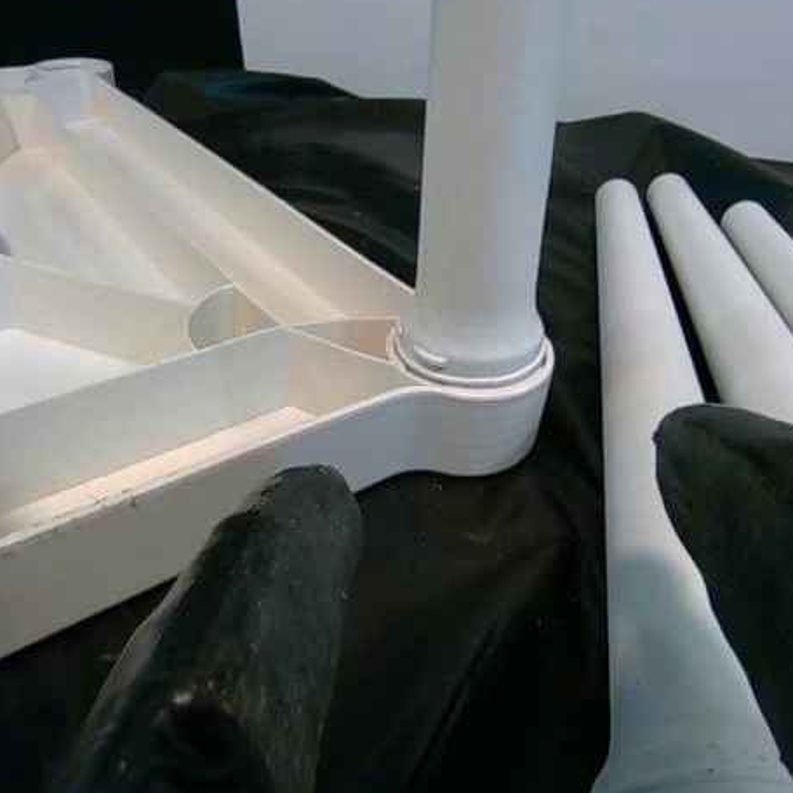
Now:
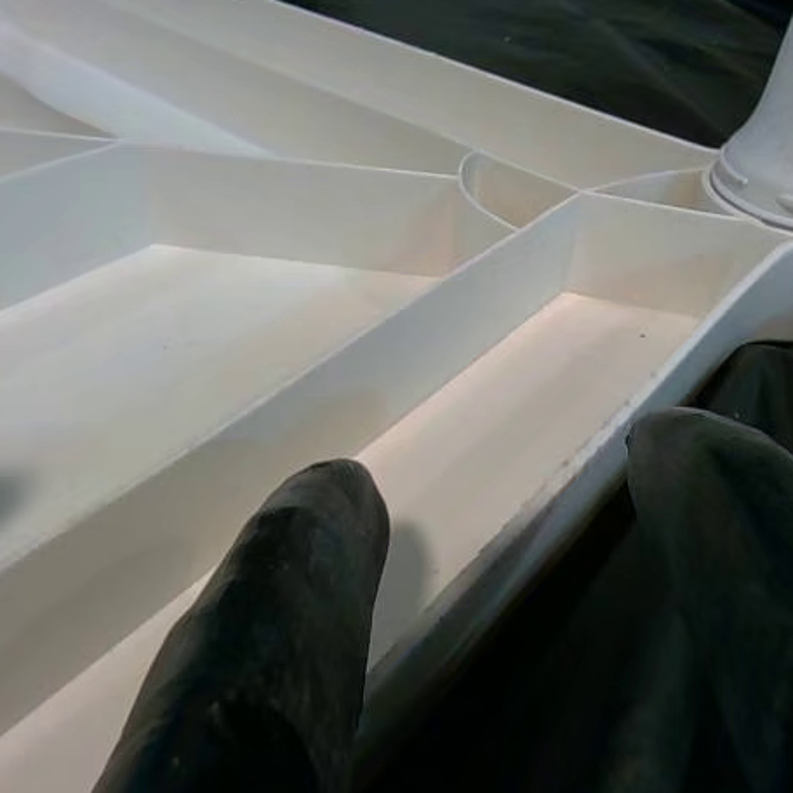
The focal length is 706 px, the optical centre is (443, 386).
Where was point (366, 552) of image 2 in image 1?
on the gripper
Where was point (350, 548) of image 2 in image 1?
on the gripper
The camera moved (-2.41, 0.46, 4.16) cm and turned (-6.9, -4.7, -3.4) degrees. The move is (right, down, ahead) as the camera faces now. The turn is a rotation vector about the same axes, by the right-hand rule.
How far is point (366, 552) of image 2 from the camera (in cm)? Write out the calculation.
In image 1: it moves with the camera, so can't triangulate
Depth ≈ 8.5 cm
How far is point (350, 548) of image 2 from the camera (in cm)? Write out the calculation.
In image 1: it moves with the camera, so can't triangulate
Depth ≈ 8.1 cm
